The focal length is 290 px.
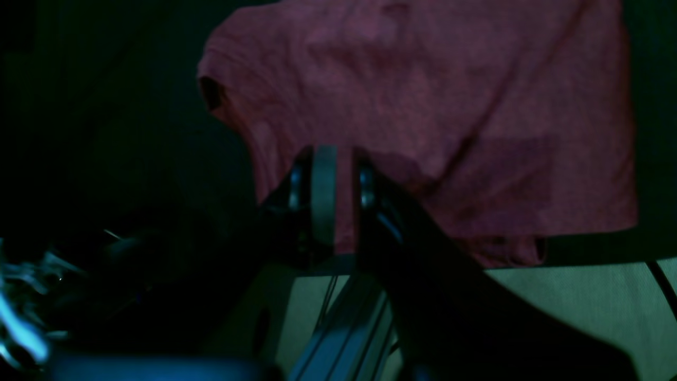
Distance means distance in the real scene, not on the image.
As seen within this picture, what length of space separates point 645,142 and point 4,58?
0.607 m

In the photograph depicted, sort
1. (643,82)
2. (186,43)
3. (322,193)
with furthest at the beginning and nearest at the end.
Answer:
(186,43)
(643,82)
(322,193)

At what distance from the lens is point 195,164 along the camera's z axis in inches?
10.83

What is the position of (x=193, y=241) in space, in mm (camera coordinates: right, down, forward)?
(-158, 55, 313)

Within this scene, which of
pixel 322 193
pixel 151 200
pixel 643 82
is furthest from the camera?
pixel 151 200

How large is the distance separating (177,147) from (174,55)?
0.082 metres

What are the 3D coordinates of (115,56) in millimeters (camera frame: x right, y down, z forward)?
(-209, -125, 267)

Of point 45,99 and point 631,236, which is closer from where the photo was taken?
point 631,236

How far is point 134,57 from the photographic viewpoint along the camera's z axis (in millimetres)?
259

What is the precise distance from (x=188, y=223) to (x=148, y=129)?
10.1 cm

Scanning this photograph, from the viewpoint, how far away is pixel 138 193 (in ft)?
1.079

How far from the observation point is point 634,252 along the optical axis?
0.543ft

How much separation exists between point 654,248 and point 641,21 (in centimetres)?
12.1

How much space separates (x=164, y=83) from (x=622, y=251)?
35.7cm

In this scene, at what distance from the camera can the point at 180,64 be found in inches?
9.49

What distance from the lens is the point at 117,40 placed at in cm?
25.9

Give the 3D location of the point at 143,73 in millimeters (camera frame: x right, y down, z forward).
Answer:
(-177, -106, 261)

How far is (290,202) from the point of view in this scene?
0.081m

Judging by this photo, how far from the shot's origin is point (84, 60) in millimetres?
285

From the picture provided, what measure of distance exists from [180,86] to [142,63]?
0.046 m

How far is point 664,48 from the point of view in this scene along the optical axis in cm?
13.2

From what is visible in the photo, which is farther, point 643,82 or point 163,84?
point 163,84
